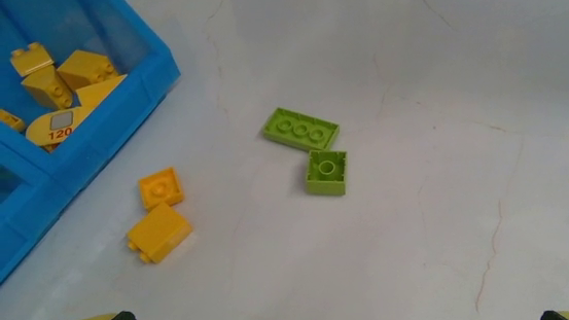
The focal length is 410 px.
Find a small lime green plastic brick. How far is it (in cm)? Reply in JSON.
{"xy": [298, 131], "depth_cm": 37.1}
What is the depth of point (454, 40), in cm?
43.8
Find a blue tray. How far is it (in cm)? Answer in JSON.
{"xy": [60, 10], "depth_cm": 37.5}
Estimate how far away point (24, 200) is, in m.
0.288
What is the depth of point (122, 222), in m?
0.336
